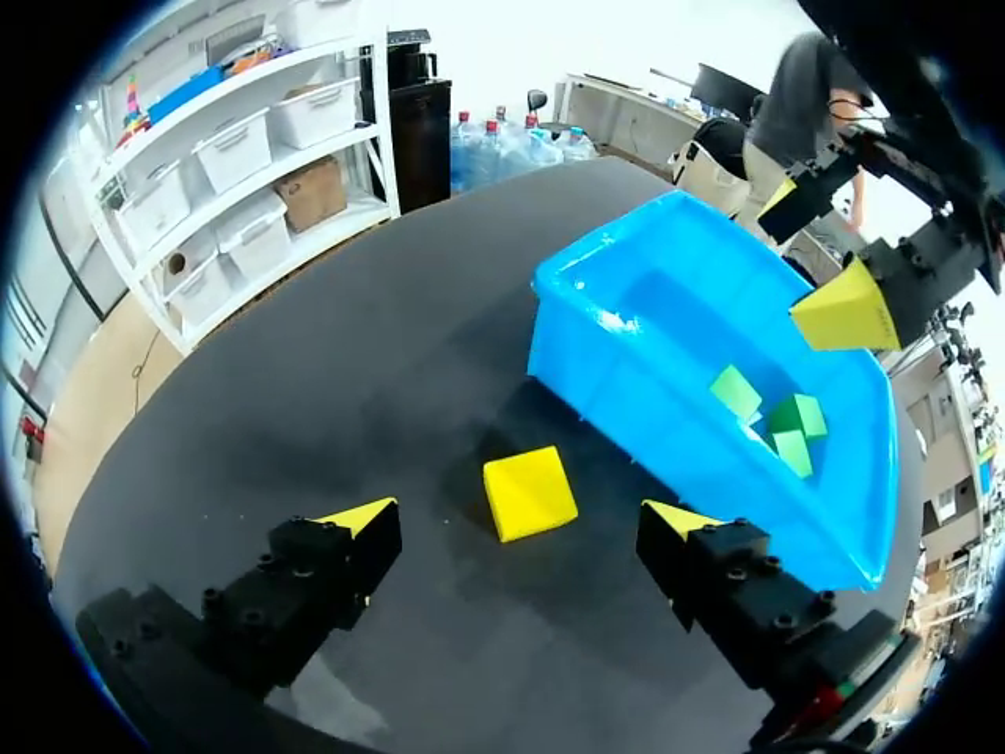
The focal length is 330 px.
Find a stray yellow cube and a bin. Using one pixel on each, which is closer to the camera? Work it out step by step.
Stray yellow cube: pixel (528, 490), depth ≈ 12.2 cm
Bin: pixel (668, 297), depth ≈ 22.5 cm
Depths: 12.2 < 22.5
Closer to the camera: stray yellow cube
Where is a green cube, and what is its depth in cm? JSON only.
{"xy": [730, 385], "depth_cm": 14.9}
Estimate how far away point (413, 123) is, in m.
1.039
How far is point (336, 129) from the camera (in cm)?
78.8
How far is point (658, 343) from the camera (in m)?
0.201
